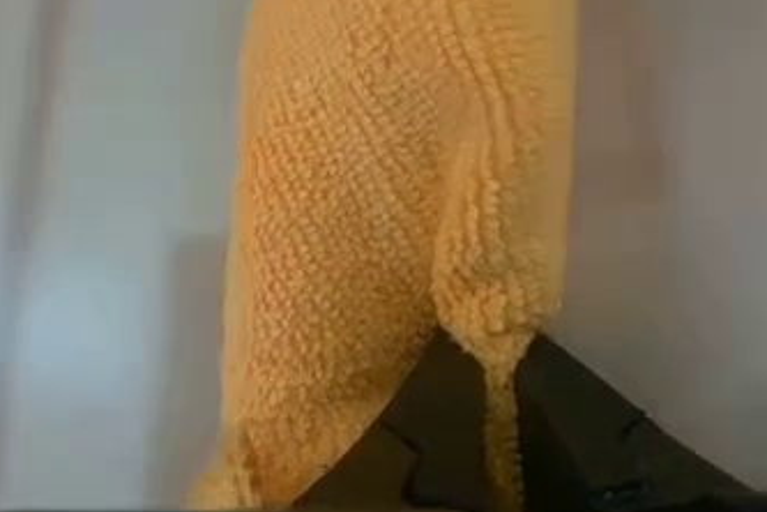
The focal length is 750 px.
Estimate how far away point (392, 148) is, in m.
0.099
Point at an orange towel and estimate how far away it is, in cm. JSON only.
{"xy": [408, 58], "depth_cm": 9.9}
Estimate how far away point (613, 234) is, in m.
0.104
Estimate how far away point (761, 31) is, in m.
0.102
